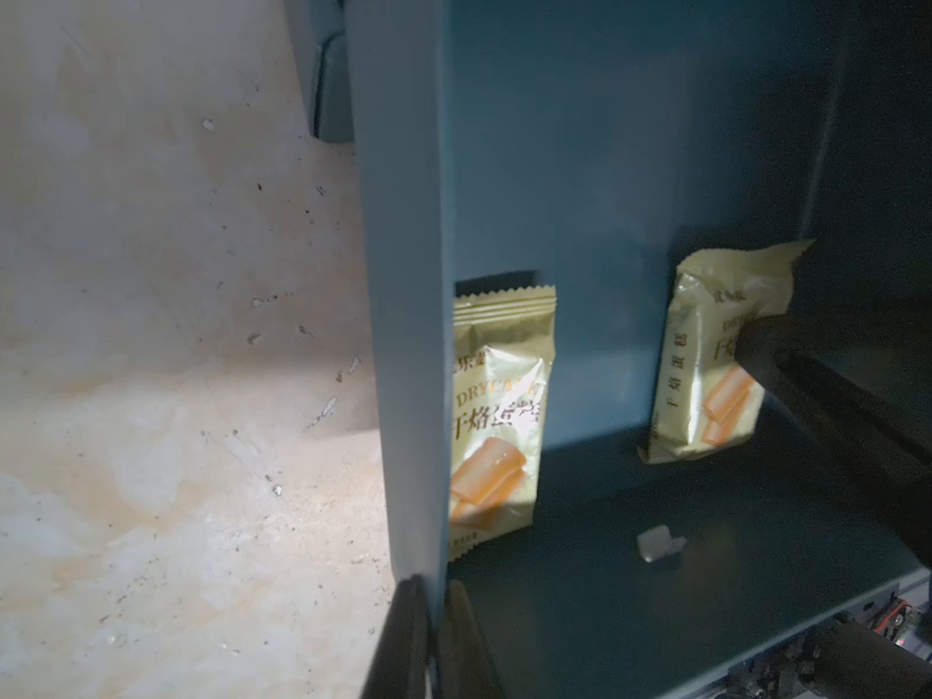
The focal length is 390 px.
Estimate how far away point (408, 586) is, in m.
0.087
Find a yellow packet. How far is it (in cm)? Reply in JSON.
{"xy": [500, 321], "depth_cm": 10.2}
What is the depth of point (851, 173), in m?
0.133
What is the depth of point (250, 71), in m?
0.154
